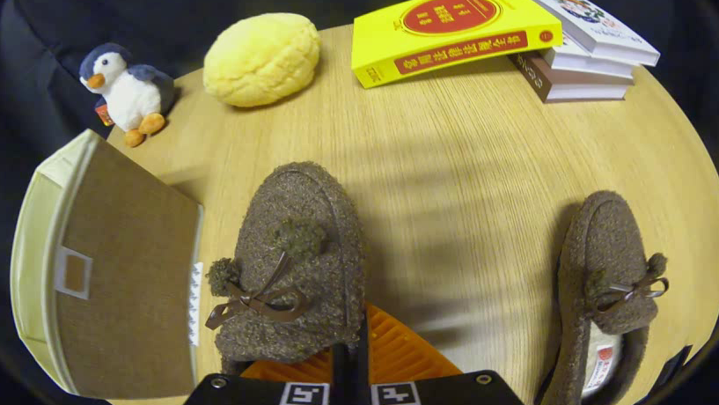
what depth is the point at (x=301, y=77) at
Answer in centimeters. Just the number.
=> 32.7
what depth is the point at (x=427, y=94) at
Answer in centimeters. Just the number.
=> 31.3
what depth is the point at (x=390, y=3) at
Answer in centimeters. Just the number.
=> 42.2
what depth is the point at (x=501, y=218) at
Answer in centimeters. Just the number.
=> 23.6
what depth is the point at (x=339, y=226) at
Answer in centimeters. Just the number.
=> 13.4
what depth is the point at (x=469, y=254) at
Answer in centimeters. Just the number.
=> 23.0
